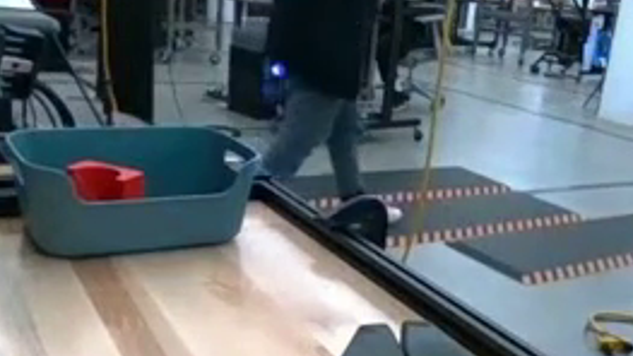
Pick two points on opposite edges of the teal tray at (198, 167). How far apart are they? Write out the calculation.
True size ≈ 19.2 cm
Edges: (18, 192), (249, 192)
Apparent size = 249 - 18 = 231 px
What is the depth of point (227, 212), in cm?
69.1
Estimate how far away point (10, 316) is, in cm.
53.4
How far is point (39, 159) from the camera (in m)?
0.727
